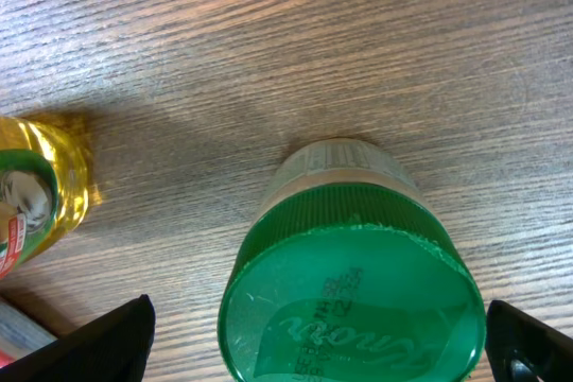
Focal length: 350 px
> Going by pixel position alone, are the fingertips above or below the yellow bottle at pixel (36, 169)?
below
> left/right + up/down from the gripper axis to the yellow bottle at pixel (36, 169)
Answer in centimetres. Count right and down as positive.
-10.8, -2.5
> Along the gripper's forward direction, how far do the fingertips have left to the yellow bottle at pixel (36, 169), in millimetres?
49
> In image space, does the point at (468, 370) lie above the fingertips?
no
